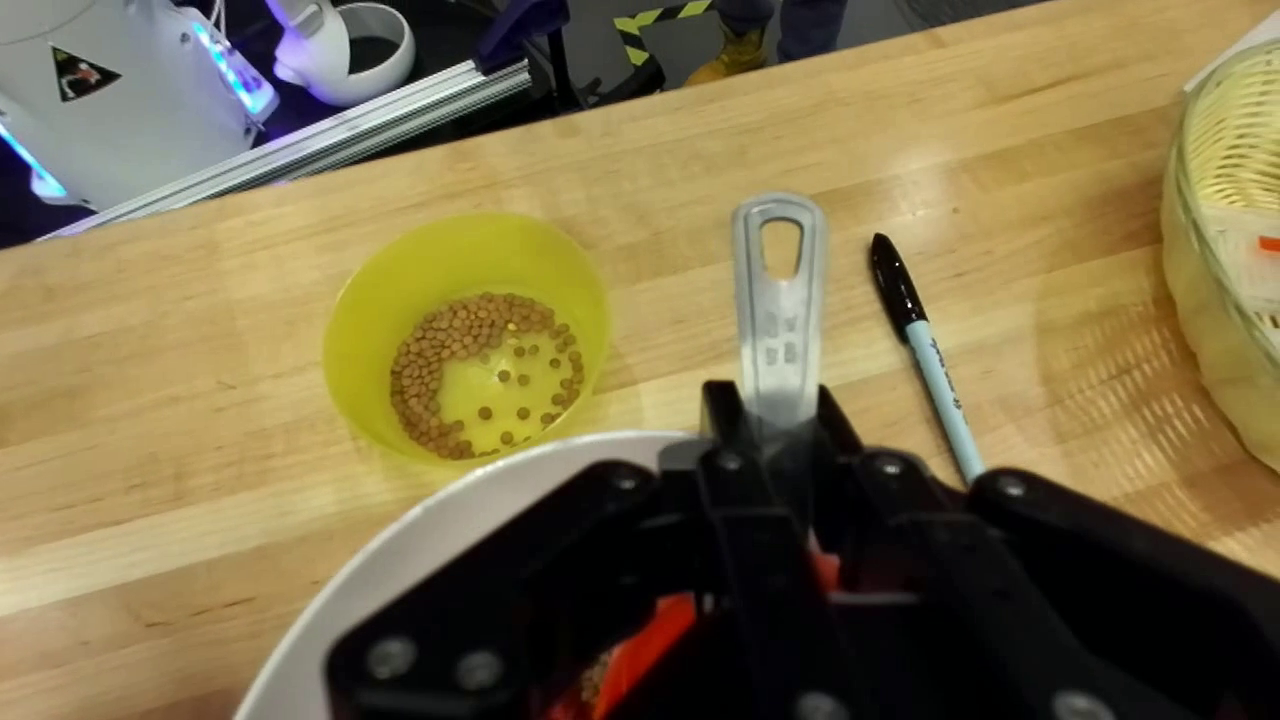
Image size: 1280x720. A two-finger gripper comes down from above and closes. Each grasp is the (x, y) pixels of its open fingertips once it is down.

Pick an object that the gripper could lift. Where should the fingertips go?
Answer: [[877, 355], [952, 342]]

